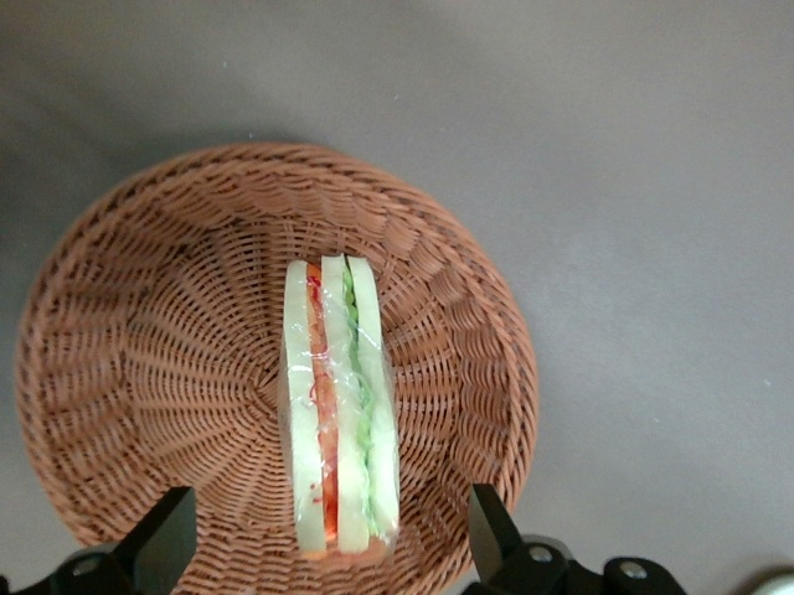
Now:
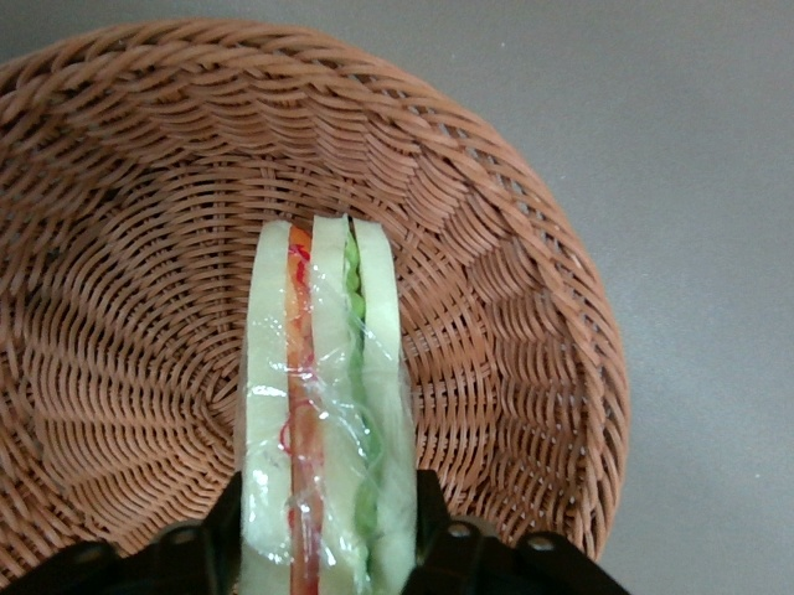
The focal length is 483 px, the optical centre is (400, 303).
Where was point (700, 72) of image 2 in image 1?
[579, 139]
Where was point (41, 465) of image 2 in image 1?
[138, 441]
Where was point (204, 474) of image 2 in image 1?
[254, 440]
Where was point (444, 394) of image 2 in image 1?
[419, 372]
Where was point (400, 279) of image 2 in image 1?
[382, 294]
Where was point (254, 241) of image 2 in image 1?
[283, 274]
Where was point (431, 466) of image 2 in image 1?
[414, 424]
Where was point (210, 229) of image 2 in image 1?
[251, 268]
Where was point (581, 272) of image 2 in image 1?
[495, 283]
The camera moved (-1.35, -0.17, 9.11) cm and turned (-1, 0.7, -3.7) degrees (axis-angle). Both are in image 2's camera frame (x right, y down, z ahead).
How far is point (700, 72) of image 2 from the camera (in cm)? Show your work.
Same point in image 1: (579, 139)
Lens distortion: small
Without the rotation = (579, 139) rotated by (1, -0.7, 3.7) degrees = (584, 142)
Parallax in x = 584 - 700 = -116 px
Pixels from centre = 584 - 400 = 184 px
Depth = (focal length * move right - pixels from centre * move ahead) / parallax = (483 * (-1.35) - 184 * 9.11) / (-116) = (-652.05 - 1676.24) / (-116) = -2328.29 / (-116) = 20.1 cm
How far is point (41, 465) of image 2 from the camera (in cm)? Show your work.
Same point in image 1: (138, 441)
Lens distortion: small
Without the rotation = (138, 441) rotated by (1, -0.7, 3.7) degrees = (123, 415)
Parallax in x = 123 - 41 = 82 px
Pixels from centre = 123 - 400 = -277 px
Depth = (focal length * move right - pixels from centre * move ahead) / parallax = (483 * (-1.35) - (-277) * 9.11) / 82 = (-652.05 - (-2523.47)) / 82 = 1871.42 / 82 = 22.8 cm
